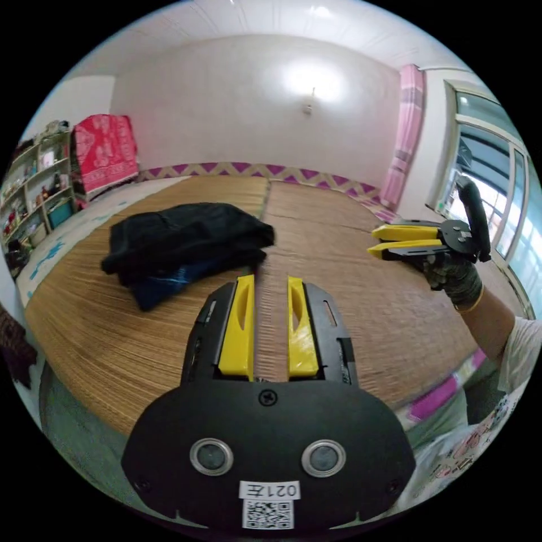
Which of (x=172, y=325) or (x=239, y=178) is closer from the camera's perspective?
(x=172, y=325)

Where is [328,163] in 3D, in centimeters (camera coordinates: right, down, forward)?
(72.3, -149.5, 172.6)

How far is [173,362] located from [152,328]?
0.095 m

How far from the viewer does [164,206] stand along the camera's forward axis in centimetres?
83.4

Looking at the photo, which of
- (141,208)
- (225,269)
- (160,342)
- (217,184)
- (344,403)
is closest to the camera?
(344,403)

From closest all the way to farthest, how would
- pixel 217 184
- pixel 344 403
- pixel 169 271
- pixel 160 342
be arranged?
pixel 344 403 < pixel 160 342 < pixel 169 271 < pixel 217 184

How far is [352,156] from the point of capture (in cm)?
161.4

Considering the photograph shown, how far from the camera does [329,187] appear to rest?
194.7cm

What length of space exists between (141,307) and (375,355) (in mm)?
549

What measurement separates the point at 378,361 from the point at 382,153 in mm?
2550

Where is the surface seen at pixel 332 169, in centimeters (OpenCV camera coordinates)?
(78.7, -144.0, 177.1)

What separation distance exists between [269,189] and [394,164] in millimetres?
1739

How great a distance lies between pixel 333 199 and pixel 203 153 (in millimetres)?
1772

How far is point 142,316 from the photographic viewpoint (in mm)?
280

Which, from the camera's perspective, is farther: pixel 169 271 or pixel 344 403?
pixel 169 271

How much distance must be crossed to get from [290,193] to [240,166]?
3.301 ft

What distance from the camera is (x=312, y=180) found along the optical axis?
1.896 metres

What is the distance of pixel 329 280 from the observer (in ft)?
1.562

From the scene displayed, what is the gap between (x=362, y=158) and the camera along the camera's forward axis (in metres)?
1.608

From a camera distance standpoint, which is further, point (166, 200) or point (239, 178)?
point (239, 178)

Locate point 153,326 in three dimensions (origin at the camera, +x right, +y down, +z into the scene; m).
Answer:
(-0.258, 0.106, 0.270)

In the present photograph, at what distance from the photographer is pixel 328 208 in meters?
1.133

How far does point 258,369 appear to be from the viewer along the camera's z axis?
255 millimetres
